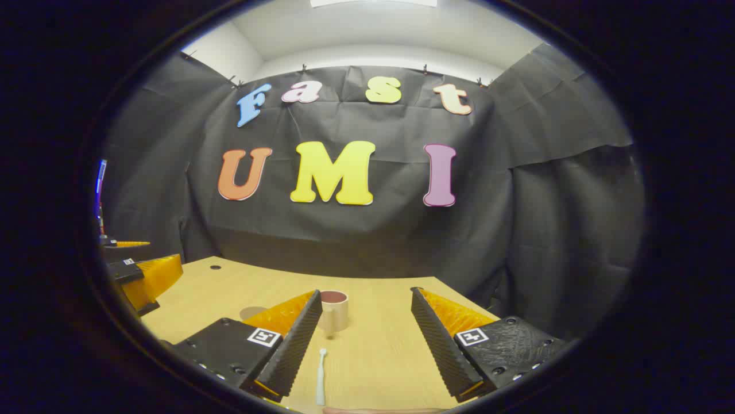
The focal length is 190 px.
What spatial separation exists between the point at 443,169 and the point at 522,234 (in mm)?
512

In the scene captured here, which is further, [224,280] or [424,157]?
[424,157]

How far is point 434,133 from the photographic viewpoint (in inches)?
30.20

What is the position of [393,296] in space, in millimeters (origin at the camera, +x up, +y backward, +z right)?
(-332, -571, 81)

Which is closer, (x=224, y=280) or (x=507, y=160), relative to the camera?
(x=224, y=280)

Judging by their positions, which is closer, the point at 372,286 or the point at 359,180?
the point at 372,286

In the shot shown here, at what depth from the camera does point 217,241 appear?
0.718 metres

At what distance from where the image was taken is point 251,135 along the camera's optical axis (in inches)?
30.45

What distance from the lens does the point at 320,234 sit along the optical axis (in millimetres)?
743

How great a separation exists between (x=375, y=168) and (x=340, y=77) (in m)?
0.744

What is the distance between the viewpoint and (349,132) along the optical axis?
785 millimetres

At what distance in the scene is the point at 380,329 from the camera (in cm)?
36.6

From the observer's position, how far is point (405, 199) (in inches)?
29.10

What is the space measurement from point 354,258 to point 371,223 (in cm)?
19.1

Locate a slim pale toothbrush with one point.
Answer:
(320, 376)

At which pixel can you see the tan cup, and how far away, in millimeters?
(333, 310), 336 millimeters

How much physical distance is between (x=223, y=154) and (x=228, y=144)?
7.6 centimetres

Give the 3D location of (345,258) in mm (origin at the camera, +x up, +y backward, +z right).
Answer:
(-227, -766, -104)

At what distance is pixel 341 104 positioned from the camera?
0.808 m
